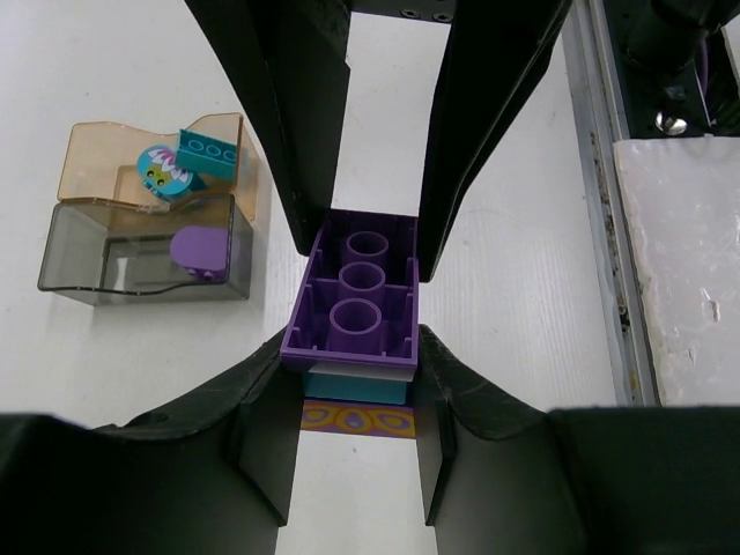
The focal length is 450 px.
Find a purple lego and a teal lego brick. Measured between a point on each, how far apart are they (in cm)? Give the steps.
Purple lego: at (355, 312), depth ≈ 12.3 cm
Teal lego brick: at (201, 155), depth ≈ 40.4 cm
Gap across the image ≈ 19.3 cm
Depth gap = 40.4 - 12.3 = 28.1 cm
Total distance = sqrt(gap across the image^2 + depth gap^2) = sqrt(19.3^2 + 28.1^2) = 34.1 cm
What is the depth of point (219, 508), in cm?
6.7
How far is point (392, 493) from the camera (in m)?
0.355
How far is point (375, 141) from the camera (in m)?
0.456
